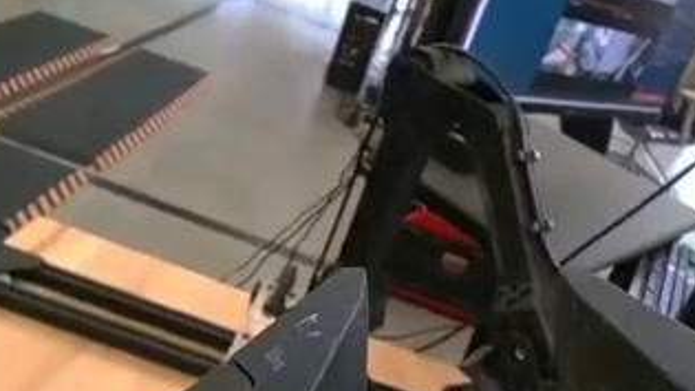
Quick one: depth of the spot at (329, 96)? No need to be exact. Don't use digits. fifteen feet
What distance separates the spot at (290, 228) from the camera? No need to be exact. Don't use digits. ten feet
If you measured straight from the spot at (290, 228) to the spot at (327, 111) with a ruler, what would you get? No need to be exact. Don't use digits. five feet
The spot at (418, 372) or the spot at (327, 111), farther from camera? the spot at (327, 111)
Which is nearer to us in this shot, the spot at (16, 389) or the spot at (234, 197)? the spot at (16, 389)
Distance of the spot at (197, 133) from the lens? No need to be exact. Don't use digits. eleven feet
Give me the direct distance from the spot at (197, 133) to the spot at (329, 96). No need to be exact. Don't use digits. four feet
